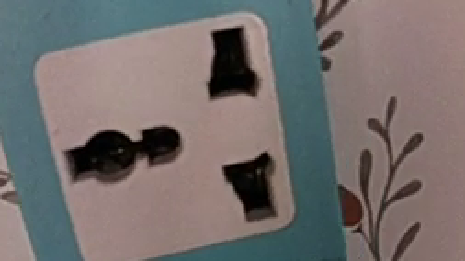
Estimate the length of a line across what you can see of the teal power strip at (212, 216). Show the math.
Physical size ≈ 4.5 cm
Opposite edges: (37, 255), (337, 189)
Size in pixels = √((337 − 37)² + (255 − 189)²) = 307 px
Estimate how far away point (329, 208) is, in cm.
9.5
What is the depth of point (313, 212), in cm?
9.5
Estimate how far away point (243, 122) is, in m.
0.09
